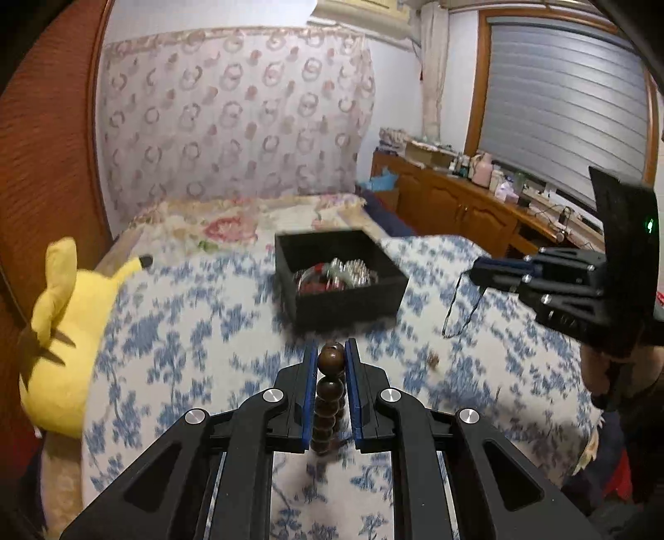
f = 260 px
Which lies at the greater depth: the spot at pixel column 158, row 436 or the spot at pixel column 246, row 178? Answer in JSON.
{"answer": "spot at pixel column 246, row 178"}
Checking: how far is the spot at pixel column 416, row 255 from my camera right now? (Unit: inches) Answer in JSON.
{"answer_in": 17.3}
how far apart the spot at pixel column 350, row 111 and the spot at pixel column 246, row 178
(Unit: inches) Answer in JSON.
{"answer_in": 42.0}
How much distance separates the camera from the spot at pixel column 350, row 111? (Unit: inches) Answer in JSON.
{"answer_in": 72.7}
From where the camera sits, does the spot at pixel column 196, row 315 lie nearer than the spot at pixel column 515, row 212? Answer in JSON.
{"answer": true}
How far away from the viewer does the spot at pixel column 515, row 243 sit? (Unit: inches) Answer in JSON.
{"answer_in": 44.4}
